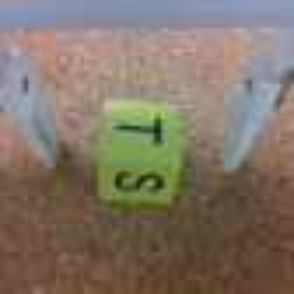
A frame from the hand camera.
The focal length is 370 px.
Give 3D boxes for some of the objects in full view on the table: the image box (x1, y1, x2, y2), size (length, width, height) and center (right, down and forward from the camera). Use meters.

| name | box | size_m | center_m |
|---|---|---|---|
| yellow-green letter cube | [98, 98, 182, 203] | [0.067, 0.034, 0.034] | [-0.002, -0.010, 0.181] |

